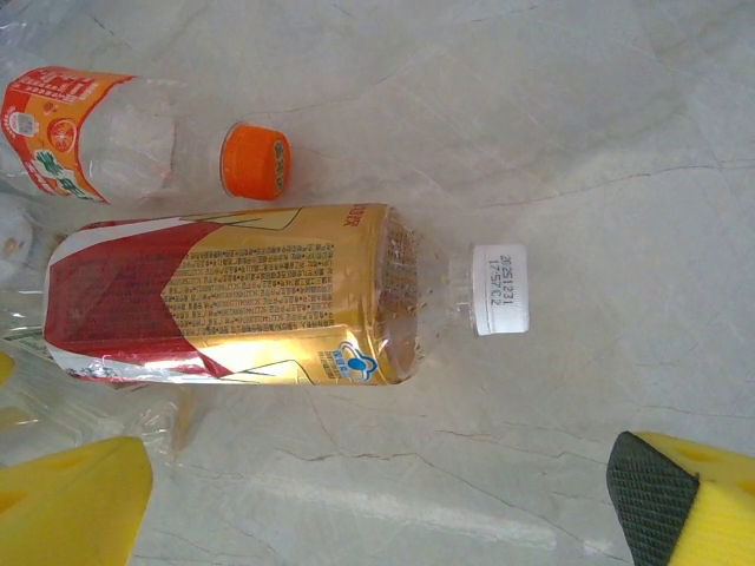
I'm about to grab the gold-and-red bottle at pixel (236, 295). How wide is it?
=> About 2.4 in
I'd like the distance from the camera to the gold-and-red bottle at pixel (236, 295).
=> About 6.0 in
